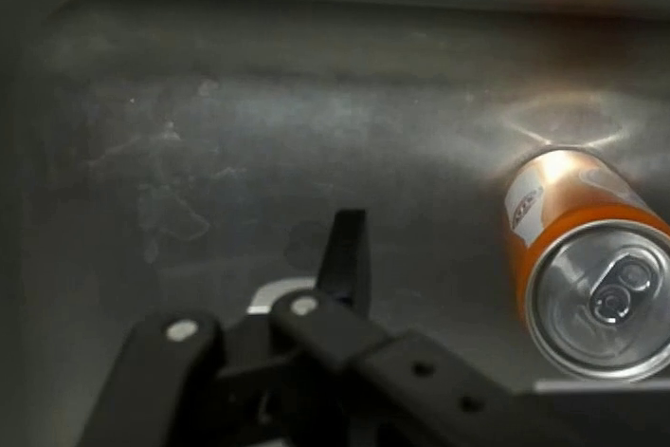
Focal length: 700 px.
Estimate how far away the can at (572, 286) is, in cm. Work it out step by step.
True span ≈ 5.5 cm
Opposite edges: (528, 330), (650, 211)
Span in the image = √((650 - 528)² + (330 - 211)²) = 170 px
Depth = focal length × true span / span in the image = 700 × 5.5 / 170 = 22.6 cm
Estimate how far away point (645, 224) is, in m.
0.22
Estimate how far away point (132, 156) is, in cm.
30.8
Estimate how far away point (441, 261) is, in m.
0.32
